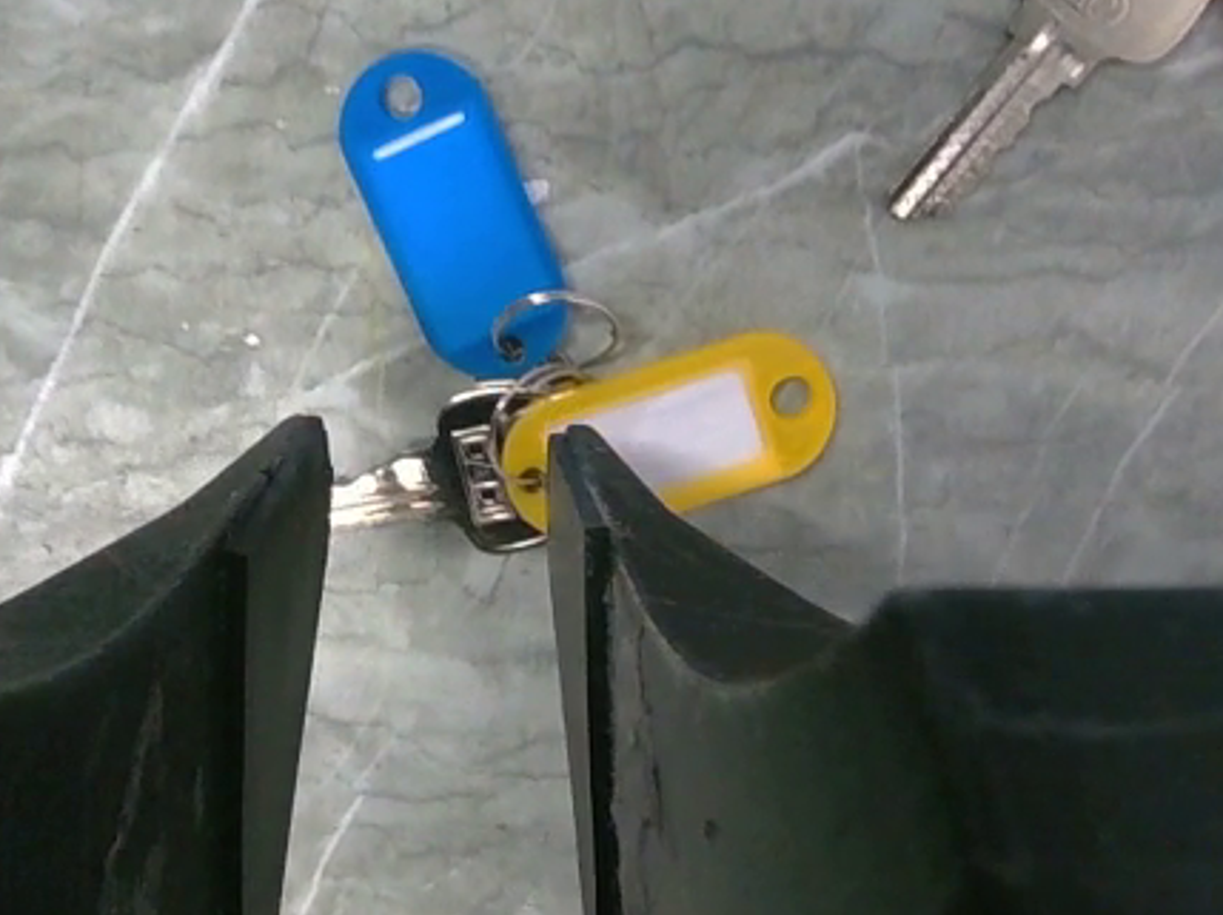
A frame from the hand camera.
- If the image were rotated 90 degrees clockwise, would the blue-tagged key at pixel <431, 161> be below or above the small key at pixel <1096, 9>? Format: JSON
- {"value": "above"}
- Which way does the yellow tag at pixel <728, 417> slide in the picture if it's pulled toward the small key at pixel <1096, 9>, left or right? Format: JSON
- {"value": "right"}
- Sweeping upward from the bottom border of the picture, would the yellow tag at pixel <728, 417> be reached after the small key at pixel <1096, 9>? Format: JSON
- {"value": "no"}
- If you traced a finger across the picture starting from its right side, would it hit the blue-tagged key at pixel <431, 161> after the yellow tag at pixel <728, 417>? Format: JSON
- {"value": "yes"}
